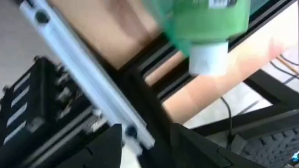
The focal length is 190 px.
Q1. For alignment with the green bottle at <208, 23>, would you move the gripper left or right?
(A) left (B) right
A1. B

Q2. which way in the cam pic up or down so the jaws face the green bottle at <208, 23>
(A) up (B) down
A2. A

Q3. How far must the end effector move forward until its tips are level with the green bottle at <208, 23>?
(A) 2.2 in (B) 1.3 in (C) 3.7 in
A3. B

